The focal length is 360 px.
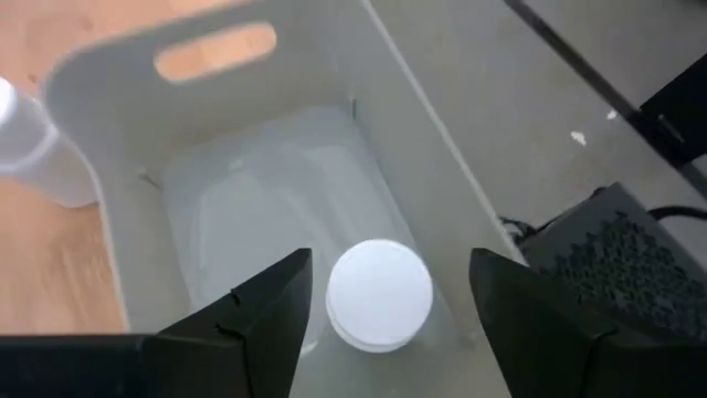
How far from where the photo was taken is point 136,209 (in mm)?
175

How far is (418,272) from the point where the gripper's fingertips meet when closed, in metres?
0.019

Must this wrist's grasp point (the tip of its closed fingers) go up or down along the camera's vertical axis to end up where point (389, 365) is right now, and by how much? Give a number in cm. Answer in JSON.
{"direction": "down", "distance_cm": 6.4}

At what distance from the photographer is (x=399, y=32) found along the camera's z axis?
133.4cm

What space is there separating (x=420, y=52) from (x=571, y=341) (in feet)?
4.511

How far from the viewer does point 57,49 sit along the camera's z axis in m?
0.251

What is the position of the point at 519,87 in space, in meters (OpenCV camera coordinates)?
(0.580, -0.394, 1.252)

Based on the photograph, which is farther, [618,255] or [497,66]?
[497,66]

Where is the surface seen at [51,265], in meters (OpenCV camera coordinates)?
(-0.168, 0.037, 0.195)

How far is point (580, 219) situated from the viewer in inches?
19.74

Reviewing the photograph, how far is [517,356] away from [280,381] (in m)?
0.053

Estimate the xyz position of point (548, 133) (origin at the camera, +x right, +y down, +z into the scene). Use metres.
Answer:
(0.645, -0.222, 1.185)

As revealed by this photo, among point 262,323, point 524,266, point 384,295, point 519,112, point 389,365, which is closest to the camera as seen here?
point 262,323

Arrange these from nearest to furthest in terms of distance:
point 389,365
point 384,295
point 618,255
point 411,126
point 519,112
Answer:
point 384,295 < point 411,126 < point 389,365 < point 618,255 < point 519,112

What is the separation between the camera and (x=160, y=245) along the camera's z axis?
185mm

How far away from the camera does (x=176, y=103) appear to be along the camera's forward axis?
0.596 feet

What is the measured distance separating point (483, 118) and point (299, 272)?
1.233m

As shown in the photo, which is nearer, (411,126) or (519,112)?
(411,126)

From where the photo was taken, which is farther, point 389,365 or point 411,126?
point 389,365

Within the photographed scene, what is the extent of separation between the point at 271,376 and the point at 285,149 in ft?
0.548

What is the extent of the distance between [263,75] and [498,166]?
107.2 centimetres

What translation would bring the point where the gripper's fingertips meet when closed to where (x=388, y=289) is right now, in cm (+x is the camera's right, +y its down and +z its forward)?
(0.1, 1.2, 1.1)

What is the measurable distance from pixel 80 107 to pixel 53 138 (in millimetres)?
27

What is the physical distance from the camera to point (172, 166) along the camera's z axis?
21.4 cm

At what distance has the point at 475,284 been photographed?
0.101 meters

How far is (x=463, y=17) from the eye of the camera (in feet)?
4.501

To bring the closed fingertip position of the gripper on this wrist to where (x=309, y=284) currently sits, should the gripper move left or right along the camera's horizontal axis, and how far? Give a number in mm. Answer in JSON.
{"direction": "left", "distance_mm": 23}
